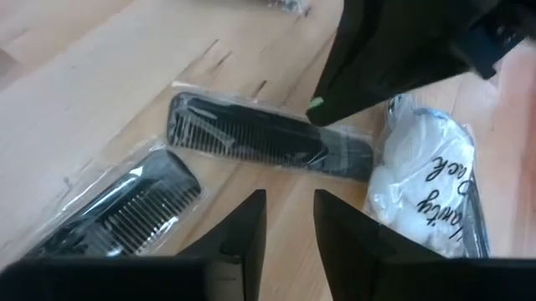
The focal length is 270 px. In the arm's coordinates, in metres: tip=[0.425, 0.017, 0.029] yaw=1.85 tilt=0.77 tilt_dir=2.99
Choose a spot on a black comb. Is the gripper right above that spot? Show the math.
Black comb: pixel (219, 128)
Going straight down, the gripper lands at: (262, 211)
Gap right in the picture ≈ -0.026 m
Gap up in the picture ≈ 0.042 m
Picture right, in the arm's axes = (cos(yaw), sin(yaw)) = (cos(1.85), sin(1.85)) = (-0.276, 0.961)
Picture up, in the arm's axes = (-sin(yaw), cos(yaw)) = (-0.961, -0.276)
Move = gap right × picture right + gap up × picture up = -0.026 × (-0.276, 0.961) + 0.042 × (-0.961, -0.276) = (-0.033, -0.037) m
Target = tip + move = (0.425, 0.017) + (-0.033, -0.037) = (0.392, -0.020) m
Length of the move = √((-0.033)² + (-0.037)²) = 0.050 m
Lined up (within 0.02 m)? 0.050 ≥ 0.02, so no
